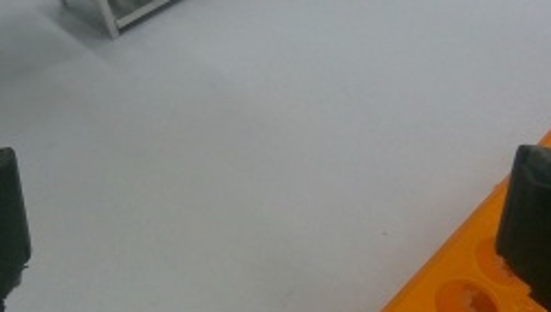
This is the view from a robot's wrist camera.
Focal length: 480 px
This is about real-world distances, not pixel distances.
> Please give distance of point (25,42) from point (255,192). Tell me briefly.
approx 27.1 cm
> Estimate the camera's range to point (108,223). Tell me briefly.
Close to 24.7 cm.
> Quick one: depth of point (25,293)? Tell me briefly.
22.1 cm, roughly.
